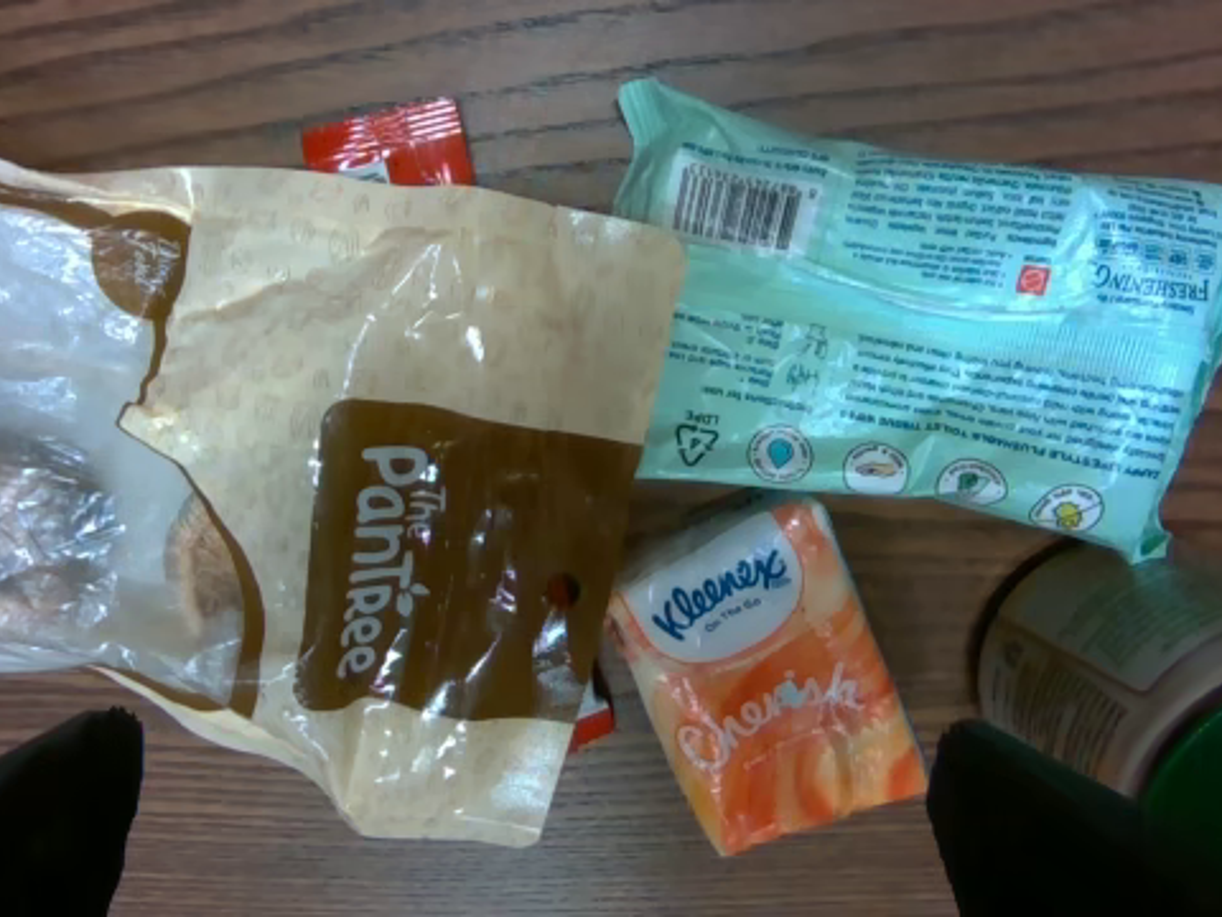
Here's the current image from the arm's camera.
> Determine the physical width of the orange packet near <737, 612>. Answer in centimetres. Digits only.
5.0
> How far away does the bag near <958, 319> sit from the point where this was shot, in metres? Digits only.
0.162
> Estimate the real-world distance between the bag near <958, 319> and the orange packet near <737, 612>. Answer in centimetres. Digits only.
7.3
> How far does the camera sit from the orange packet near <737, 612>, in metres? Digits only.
0.174
